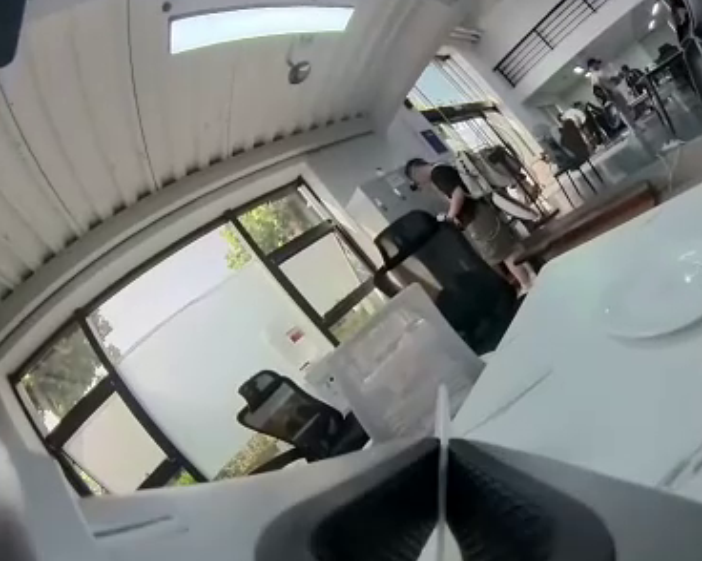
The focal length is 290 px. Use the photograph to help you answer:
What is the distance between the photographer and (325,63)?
97.49 inches

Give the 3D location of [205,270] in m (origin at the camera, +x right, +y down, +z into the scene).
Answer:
(-1.408, -0.108, 2.831)

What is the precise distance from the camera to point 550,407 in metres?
0.20

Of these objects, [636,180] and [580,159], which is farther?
[580,159]

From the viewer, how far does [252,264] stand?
298.0 centimetres

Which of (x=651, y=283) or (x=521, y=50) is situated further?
(x=521, y=50)

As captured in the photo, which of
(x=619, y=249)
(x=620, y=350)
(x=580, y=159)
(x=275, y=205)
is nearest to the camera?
(x=620, y=350)

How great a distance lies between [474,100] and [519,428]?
213.30 inches

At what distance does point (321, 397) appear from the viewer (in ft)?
6.93

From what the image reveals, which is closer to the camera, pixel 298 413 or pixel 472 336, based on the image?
pixel 472 336

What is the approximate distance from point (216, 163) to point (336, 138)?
1.39 metres

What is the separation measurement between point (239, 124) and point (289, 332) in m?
1.91

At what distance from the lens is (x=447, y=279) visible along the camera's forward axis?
1288mm

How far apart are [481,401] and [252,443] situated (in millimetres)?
2603

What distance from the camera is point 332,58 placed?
96.75 inches

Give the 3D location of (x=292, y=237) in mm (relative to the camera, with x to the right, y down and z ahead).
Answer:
(-635, -461, 3241)

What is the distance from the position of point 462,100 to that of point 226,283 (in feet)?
14.81

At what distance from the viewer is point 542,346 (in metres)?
0.29

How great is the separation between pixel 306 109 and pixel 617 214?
321.1cm

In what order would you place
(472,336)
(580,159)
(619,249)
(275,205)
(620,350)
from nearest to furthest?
(620,350), (619,249), (472,336), (580,159), (275,205)

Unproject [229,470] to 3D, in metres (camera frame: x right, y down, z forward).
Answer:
(-1.108, 1.535, 2.211)

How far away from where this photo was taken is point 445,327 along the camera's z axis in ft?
2.70

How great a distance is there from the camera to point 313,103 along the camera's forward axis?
2.93 m
